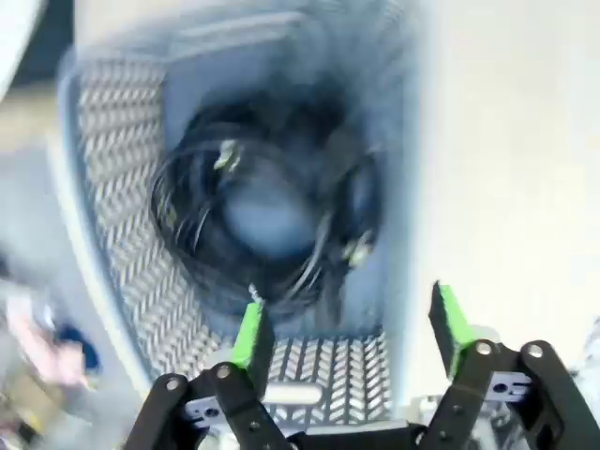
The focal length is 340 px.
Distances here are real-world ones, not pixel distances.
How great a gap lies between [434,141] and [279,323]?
0.25 metres

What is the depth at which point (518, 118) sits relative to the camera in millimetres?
249

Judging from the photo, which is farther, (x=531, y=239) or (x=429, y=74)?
(x=531, y=239)

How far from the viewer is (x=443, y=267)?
31.5 cm

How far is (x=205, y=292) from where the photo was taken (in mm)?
352

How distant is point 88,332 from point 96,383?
2.051 ft

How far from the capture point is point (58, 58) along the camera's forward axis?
0.34 m

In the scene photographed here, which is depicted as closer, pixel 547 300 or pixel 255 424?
pixel 255 424

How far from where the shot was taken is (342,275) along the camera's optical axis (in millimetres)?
317

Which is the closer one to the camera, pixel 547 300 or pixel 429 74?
pixel 429 74

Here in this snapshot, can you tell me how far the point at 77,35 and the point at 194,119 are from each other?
197mm

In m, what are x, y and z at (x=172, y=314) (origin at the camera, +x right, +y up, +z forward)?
(-0.129, -0.084, 0.319)

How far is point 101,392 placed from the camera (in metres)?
2.17

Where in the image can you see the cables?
[271,216]

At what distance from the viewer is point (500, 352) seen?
0.09 meters

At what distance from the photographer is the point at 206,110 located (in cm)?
28.8

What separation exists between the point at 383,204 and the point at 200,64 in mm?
209

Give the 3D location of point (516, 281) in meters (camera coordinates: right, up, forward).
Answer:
(0.228, -0.054, 0.309)
